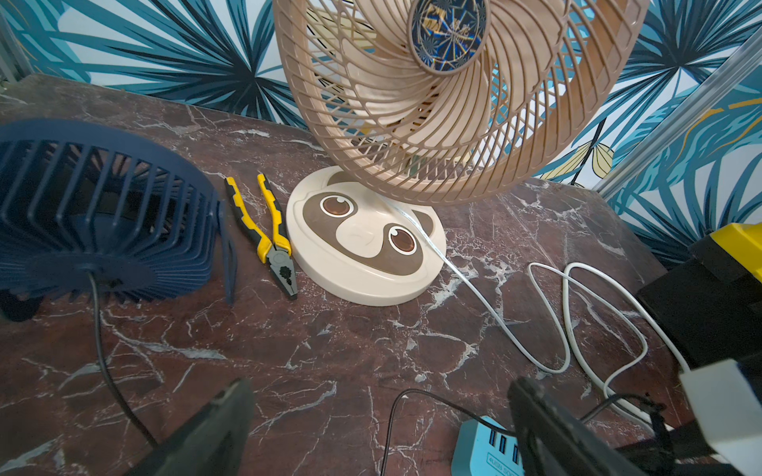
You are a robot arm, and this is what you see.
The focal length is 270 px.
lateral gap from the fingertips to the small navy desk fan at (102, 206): left: 0.163 metres
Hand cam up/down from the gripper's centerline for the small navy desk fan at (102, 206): up
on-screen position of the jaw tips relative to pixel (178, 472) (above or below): above
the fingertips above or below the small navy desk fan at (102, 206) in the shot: below
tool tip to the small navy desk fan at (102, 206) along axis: 0.085 metres
